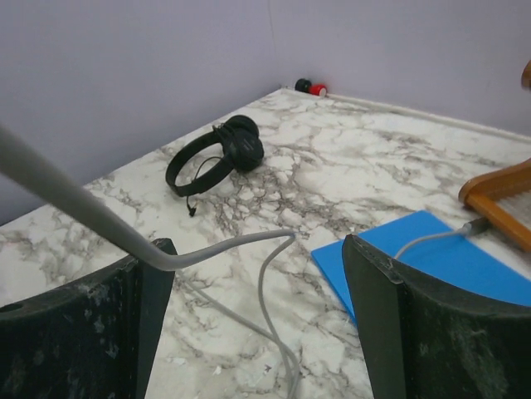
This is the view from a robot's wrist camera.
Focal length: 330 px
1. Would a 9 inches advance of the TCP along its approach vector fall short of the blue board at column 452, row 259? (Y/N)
N
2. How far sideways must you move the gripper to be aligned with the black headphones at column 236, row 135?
1.7 inches to the left
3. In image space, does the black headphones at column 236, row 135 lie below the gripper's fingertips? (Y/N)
N
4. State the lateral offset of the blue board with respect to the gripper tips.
7.8 inches to the right
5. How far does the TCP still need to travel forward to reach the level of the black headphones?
13.7 inches
